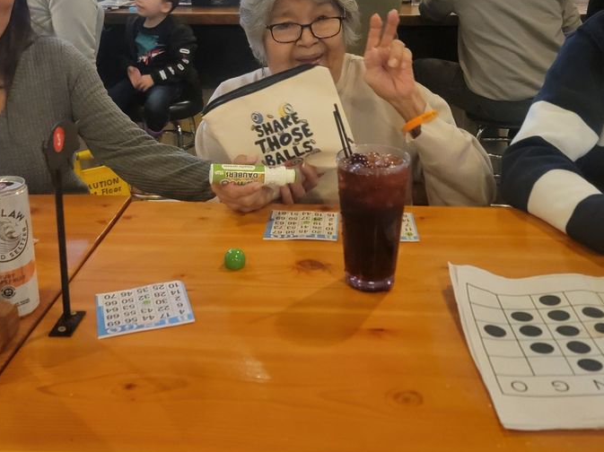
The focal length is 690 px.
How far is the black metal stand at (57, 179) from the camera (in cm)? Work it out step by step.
Opposite edges: (64, 128), (67, 337)
Actual size: about 27.3 cm
Apparent size = sqrt((67 - 64)^2 + (337 - 128)^2) = 209 px
Depth = focal length * actual size / apparent size = 690 * 27.3 / 209 = 90.1 cm
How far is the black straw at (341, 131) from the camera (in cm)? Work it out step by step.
Opposite edges: (335, 104), (349, 158)
Actual size: about 9.6 cm
Apparent size = sqrt((349 - 335)^2 + (158 - 104)^2) = 56 px
Depth = focal length * actual size / apparent size = 690 * 9.6 / 56 = 118.3 cm
